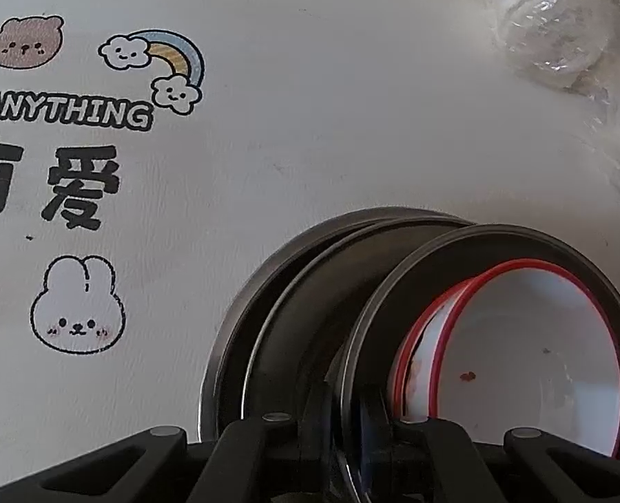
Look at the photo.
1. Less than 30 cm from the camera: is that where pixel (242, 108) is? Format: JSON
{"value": true}
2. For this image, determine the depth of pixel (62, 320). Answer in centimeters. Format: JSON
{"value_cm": 19.3}
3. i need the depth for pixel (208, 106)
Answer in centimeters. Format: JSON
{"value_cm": 23.0}
